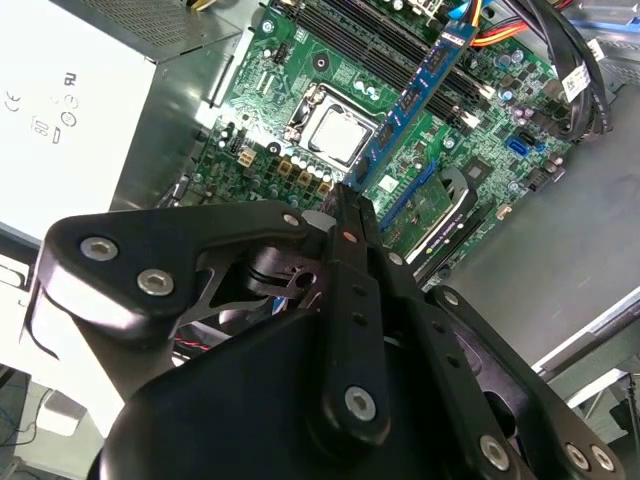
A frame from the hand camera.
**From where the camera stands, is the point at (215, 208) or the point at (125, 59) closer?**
the point at (215, 208)

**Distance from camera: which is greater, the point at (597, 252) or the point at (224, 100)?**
the point at (224, 100)

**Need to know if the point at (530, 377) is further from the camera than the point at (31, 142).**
no

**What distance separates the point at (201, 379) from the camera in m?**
0.063 meters

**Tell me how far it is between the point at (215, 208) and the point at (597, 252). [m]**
0.241 meters

